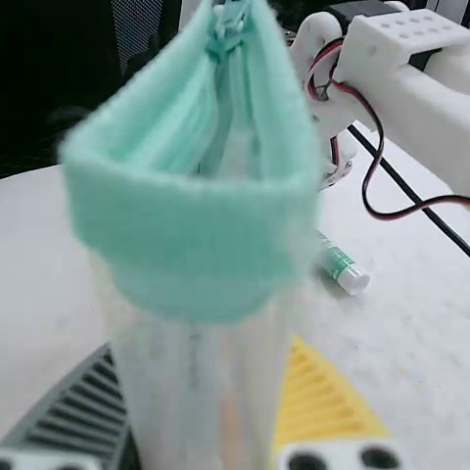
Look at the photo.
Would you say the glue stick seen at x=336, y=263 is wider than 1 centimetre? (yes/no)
Yes
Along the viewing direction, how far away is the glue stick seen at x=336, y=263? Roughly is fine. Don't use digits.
Thirty-three centimetres
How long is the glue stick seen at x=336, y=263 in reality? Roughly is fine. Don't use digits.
Four centimetres
